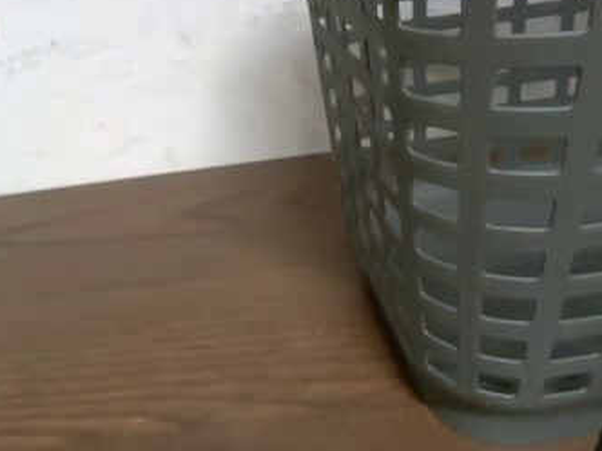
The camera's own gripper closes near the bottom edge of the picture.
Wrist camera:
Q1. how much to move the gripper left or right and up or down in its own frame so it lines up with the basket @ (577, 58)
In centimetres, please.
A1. 9.2 to the right, then 4.6 up

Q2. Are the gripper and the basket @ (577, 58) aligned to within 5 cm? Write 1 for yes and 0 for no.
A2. 0

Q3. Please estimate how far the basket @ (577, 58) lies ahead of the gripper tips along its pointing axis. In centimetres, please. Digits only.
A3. 10.2

